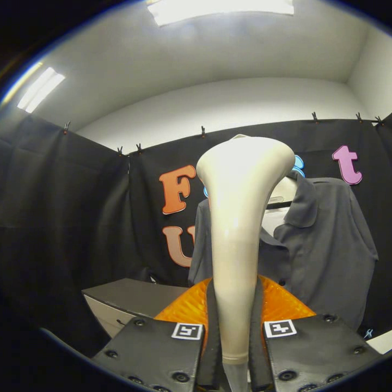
Of point <156, 121> and the garment steamer at pixel <237, 217>, the camera is farther from point <156, 121>.
In this image, the depth of the dark grey collared shirt at pixel <321, 256> is roughly 10.9 in.
Relative to the camera, the white mannequin form at pixel <282, 192> sits at a depth of 14.3 in.
In this photo, of point <263, 206> and point <300, 200>, the one closer to the camera is point <263, 206>.
Judging by eye, point <193, 301> is 3.7 in from the camera.
Point <130, 83> sits 65.5 in from the camera.
